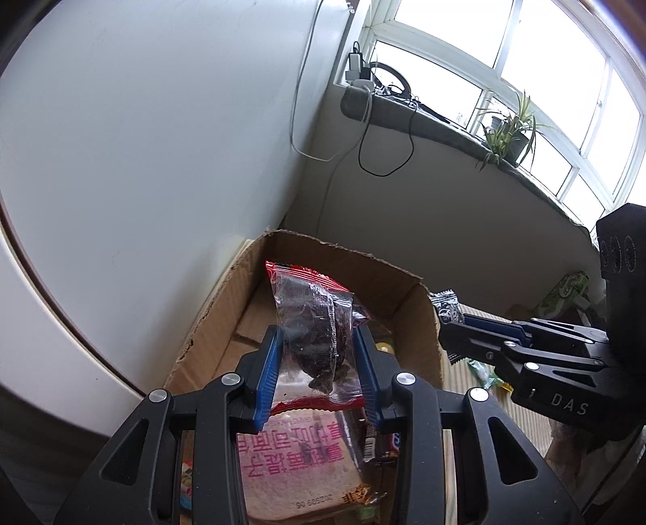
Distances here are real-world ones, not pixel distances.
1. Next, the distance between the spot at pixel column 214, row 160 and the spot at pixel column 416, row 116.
527 millimeters.
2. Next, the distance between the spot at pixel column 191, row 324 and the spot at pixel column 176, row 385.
100 millimeters.
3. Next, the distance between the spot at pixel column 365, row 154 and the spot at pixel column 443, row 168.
205 millimeters.
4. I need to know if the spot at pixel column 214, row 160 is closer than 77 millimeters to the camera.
Nope.
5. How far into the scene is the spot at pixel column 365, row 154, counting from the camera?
563 millimeters.
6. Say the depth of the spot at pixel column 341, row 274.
246 millimeters.
